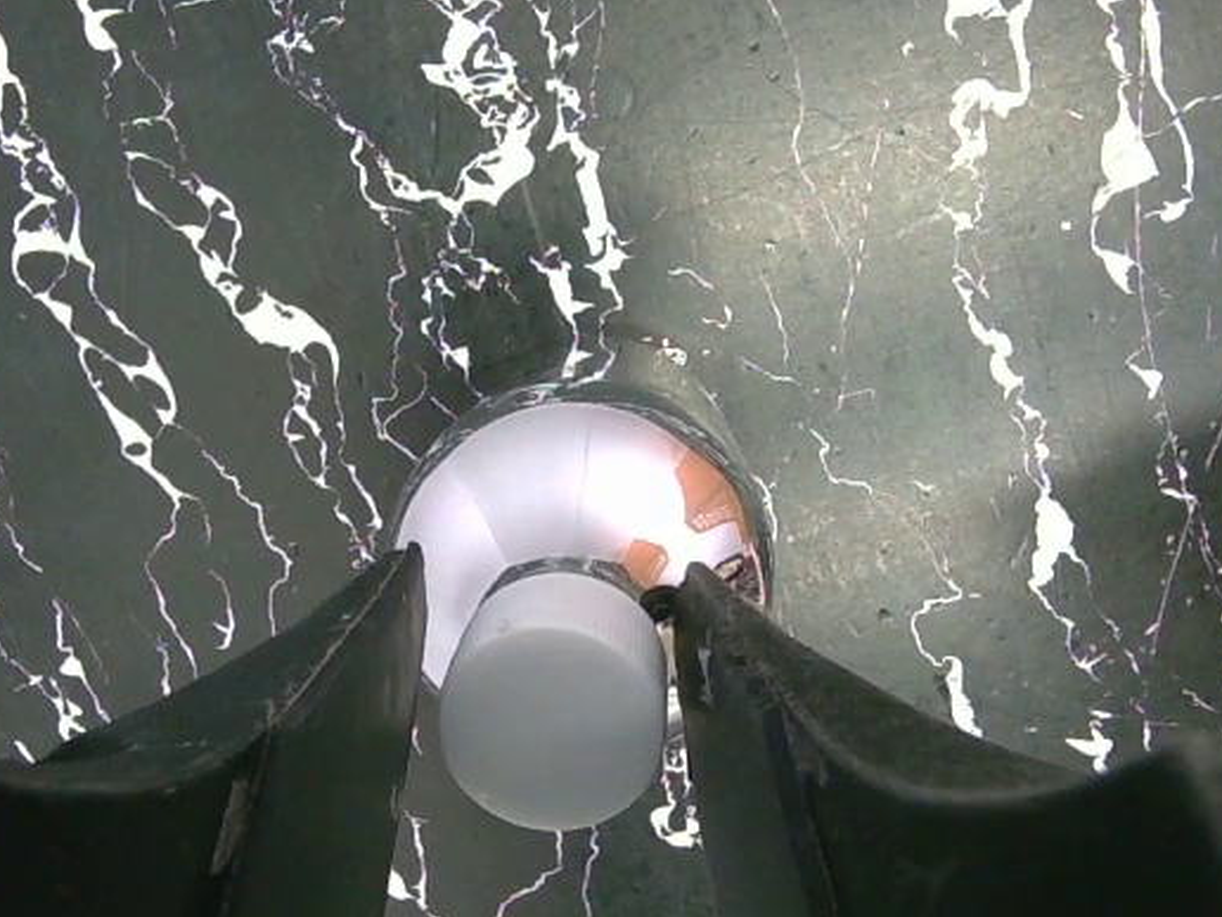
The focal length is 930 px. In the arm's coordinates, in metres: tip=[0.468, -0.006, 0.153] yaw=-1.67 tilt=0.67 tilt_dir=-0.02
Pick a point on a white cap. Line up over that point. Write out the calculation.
White cap: at (555, 690)
Spot straight below the gripper: (544, 572)
Offset right in the picture ≈ 0.004 m
Offset up in the picture ≈ -0.005 m
Picture right, in the arm's axes = (cos(yaw), sin(yaw)) = (cos(-1.67), sin(-1.67)) = (-0.099, -0.995)
Picture up, in the arm's axes = (-sin(yaw), cos(yaw)) = (0.995, -0.099)
Move = offset right * picture right + offset up * picture up = 0.004 * (-0.099, -0.995) + (-0.005) * (0.995, -0.099) = (-0.005, -0.003) m
Goal = tip + move = (0.468, -0.006) + (-0.005, -0.003) = (0.463, -0.009) m
Distance to move = sqrt((-0.005)^2 + (-0.003)^2) = 0.006 m
Lined up to begin with (within 0.02 m)? 0.006 < 0.02, so yes
